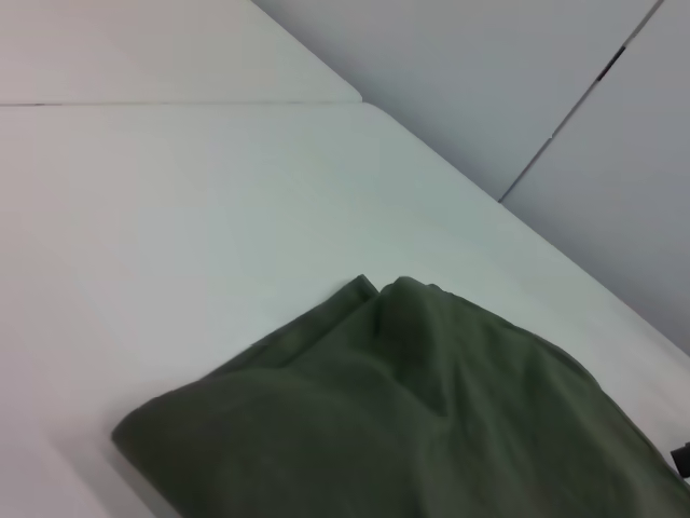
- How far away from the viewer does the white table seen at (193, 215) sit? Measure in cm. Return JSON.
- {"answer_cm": 40.6}
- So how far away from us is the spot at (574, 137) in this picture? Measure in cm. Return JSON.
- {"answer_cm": 75.6}
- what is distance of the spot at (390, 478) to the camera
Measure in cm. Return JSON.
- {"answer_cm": 26.8}
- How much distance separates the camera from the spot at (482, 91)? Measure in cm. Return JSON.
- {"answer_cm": 79.0}
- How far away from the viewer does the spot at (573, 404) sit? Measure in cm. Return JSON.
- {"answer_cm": 37.2}
